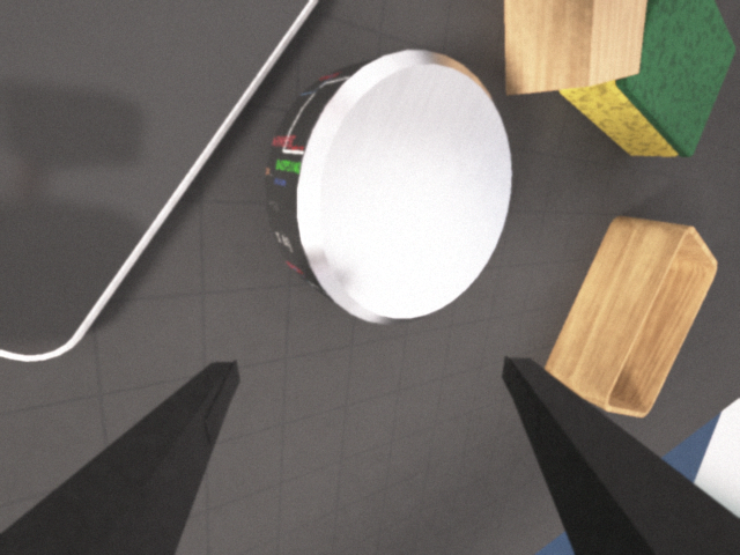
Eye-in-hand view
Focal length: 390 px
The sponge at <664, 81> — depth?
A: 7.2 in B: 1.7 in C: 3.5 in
A
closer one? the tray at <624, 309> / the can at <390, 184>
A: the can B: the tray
A
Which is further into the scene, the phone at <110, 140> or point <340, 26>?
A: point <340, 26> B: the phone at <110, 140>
A
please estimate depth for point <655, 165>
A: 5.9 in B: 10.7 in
B
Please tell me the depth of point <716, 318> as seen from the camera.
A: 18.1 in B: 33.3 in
A
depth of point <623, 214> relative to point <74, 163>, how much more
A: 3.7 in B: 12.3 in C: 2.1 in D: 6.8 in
D
